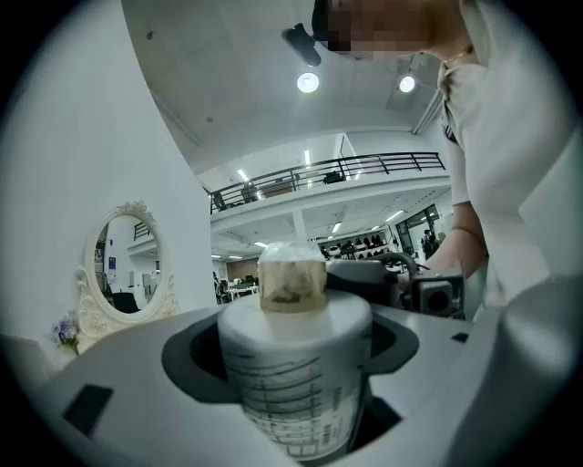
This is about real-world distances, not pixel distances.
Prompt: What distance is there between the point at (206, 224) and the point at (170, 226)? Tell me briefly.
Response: Best guess: 0.501 metres.

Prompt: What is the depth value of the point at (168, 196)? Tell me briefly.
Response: 0.835 metres, roughly.

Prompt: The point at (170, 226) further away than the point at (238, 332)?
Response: yes

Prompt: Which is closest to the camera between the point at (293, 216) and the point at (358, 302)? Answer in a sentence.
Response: The point at (358, 302) sits closer.

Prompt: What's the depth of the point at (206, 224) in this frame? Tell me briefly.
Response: 1.329 metres.

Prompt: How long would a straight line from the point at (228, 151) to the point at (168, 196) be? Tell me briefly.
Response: 4.239 metres or so.

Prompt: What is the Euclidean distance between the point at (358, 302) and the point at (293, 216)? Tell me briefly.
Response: Looks like 3.128 metres.

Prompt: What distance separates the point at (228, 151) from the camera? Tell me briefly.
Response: 4.040 metres, roughly.

